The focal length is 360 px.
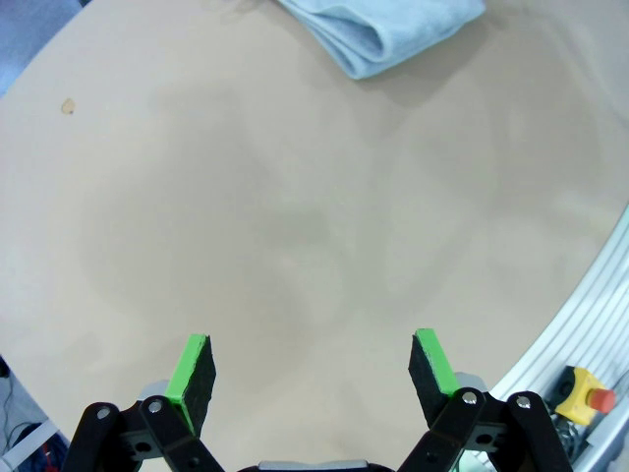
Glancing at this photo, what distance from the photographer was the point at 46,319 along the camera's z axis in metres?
0.279

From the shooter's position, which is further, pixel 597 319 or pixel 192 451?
pixel 597 319

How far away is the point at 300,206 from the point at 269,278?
0.065 metres

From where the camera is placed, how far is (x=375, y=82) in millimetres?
298

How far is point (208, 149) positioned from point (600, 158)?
0.429 meters

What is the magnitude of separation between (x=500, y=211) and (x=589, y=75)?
248 millimetres

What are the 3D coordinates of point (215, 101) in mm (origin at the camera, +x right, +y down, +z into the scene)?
(-86, -122, 288)

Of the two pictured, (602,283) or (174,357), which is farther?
(602,283)

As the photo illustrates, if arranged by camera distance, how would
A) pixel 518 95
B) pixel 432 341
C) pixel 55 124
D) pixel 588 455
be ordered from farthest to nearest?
pixel 588 455 > pixel 518 95 > pixel 55 124 > pixel 432 341

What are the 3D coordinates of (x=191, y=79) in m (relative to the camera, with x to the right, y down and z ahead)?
(-0.110, -0.146, 0.286)

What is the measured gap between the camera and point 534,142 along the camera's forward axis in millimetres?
309

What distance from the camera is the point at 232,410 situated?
29.2 centimetres

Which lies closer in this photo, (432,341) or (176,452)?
(176,452)

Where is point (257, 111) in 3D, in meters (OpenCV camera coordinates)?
(-0.049, -0.112, 0.291)

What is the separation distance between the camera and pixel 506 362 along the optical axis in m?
0.309

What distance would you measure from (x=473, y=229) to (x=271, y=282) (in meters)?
0.187

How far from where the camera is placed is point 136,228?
0.935 feet

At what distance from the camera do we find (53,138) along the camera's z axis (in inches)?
10.92

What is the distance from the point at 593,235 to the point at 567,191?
2.52 inches

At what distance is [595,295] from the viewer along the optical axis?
0.464m

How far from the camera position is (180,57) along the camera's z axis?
28.5 centimetres

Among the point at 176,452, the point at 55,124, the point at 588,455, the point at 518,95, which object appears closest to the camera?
the point at 176,452

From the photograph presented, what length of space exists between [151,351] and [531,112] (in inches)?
17.33
